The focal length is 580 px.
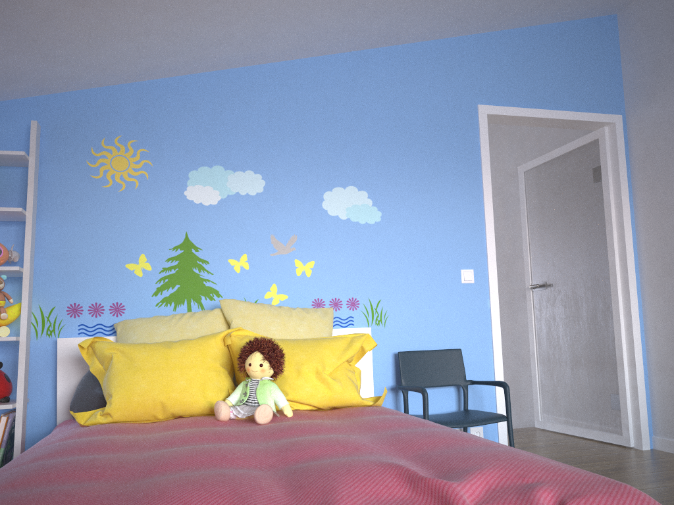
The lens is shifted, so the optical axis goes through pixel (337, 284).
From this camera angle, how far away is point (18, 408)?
2.47 m

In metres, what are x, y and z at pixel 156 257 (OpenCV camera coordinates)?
(-0.91, -0.14, 2.96)

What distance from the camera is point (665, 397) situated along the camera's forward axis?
352cm

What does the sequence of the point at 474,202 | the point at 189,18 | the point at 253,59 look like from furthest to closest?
1. the point at 474,202
2. the point at 253,59
3. the point at 189,18

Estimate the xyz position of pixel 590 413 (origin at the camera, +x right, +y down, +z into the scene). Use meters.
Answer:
(1.73, 0.88, 3.97)

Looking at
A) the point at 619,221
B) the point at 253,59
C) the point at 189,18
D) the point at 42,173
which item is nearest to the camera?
the point at 189,18

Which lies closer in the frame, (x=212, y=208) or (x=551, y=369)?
(x=212, y=208)

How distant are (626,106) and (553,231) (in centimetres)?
97

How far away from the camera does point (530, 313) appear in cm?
455

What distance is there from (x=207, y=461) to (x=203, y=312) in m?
1.42

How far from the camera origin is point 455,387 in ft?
10.8

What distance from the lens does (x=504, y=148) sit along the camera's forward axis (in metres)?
5.22

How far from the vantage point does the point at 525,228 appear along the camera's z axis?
15.1 ft

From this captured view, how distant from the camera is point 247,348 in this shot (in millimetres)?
2241

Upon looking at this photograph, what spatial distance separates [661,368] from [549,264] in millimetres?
1115

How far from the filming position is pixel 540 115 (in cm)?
362

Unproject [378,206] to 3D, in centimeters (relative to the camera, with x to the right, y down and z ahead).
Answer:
(24, -44, 330)

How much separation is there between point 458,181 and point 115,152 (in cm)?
190

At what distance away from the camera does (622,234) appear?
3.72 m

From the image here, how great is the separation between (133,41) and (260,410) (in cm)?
176

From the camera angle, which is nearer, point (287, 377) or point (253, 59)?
point (287, 377)

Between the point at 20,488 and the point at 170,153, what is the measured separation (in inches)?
81.9

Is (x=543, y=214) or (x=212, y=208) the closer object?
(x=212, y=208)
